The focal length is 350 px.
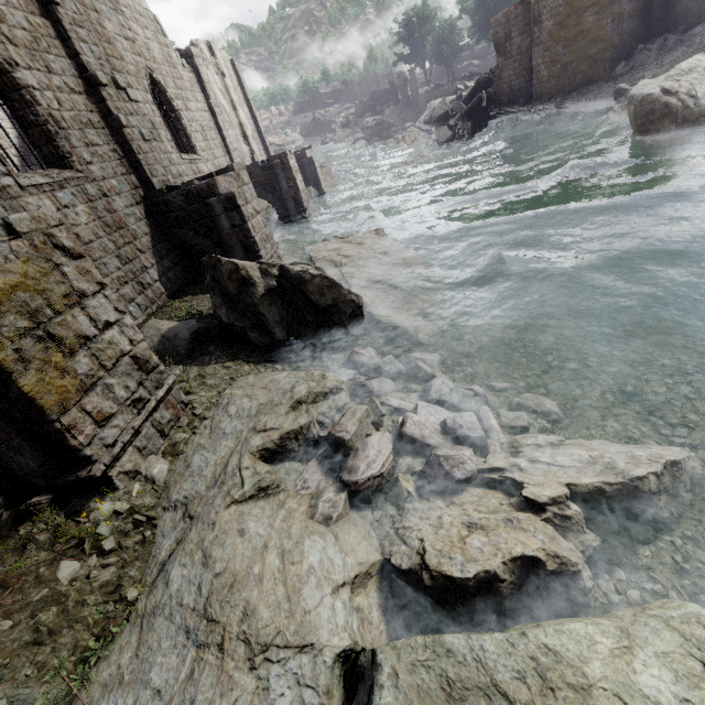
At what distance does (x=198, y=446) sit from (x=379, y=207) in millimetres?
19641

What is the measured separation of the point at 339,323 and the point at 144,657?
251 inches

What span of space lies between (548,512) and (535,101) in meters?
36.5

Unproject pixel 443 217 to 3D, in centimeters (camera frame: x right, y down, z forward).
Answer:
(452, -672, 1755)

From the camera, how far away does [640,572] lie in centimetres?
392

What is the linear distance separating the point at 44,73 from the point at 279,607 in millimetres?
12819

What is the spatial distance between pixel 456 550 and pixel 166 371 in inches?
216

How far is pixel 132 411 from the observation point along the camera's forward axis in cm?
545

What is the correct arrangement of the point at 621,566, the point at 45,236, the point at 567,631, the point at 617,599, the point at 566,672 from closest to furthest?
the point at 566,672 < the point at 567,631 < the point at 617,599 < the point at 621,566 < the point at 45,236

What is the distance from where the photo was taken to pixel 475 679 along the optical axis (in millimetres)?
2615

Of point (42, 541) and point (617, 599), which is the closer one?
point (617, 599)

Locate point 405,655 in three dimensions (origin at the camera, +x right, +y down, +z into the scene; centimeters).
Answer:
(43, 246, 286)

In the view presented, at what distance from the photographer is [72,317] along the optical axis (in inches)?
190

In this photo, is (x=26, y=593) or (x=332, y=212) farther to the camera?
(x=332, y=212)

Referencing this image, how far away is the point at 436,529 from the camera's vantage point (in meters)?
4.12

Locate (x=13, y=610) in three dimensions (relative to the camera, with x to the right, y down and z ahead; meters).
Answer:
(-3.51, 2.68, 3.65)

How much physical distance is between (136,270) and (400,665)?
1100 cm

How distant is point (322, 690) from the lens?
2.96 meters

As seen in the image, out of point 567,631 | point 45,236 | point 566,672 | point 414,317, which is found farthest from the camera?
point 414,317

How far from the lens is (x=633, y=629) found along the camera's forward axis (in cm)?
272

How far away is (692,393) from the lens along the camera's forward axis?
587 cm

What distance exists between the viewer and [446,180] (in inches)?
974

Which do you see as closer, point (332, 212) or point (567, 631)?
point (567, 631)
